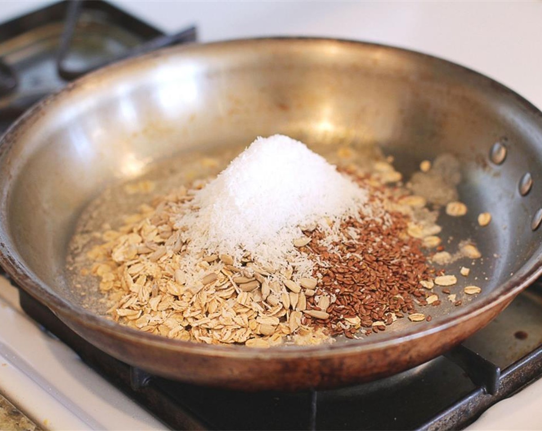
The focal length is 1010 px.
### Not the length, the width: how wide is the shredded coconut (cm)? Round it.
8

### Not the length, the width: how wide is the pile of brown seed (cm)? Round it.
6

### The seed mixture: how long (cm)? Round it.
19

